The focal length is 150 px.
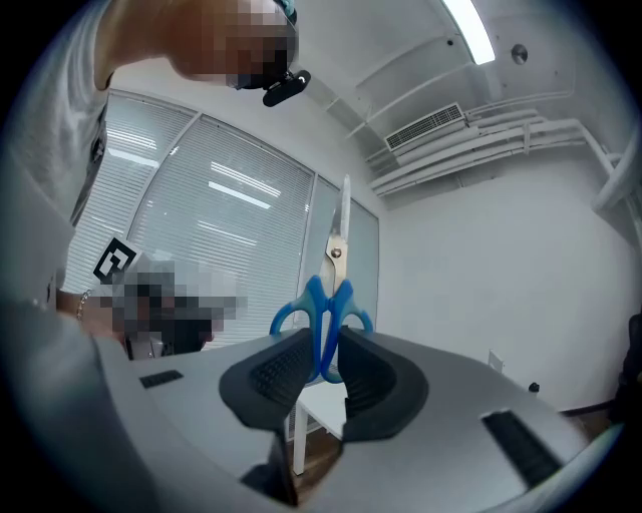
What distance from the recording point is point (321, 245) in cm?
125.6

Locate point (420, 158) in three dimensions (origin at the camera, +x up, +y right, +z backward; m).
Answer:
(1.052, 1.071, -1.325)

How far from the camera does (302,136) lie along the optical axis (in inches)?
49.50

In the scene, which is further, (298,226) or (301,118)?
(301,118)

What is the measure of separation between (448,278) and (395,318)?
752 mm

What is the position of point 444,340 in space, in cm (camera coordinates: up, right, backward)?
(-85.4, 121.9, -115.3)

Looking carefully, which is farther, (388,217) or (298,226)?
(388,217)

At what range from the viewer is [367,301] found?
1.583m

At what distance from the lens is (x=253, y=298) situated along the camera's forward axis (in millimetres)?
875

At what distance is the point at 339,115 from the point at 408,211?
1613mm

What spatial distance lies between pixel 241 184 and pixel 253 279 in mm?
628

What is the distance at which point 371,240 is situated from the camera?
176.0 centimetres

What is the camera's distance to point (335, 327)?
3.76 inches

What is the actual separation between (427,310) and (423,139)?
5.911 ft

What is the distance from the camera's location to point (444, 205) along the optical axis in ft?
4.925

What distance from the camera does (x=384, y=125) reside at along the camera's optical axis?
4.915ft

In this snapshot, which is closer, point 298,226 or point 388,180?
point 298,226
